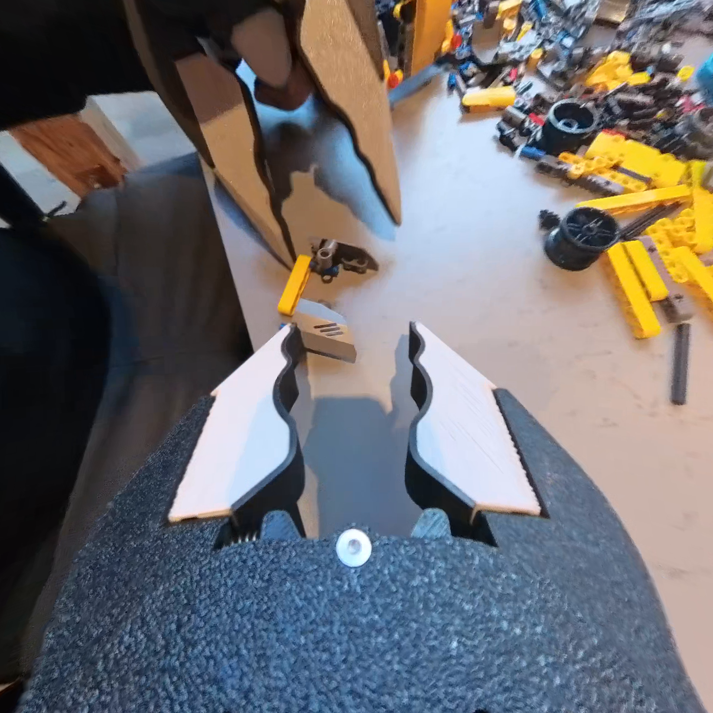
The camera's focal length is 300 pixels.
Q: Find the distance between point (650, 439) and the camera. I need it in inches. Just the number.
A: 5.9
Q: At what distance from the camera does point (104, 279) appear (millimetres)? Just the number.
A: 281
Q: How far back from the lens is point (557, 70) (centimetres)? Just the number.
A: 22.7
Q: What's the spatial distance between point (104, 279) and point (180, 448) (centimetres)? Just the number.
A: 29.8
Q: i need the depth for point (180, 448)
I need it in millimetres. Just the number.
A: 74
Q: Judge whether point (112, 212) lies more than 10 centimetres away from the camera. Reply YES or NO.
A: YES
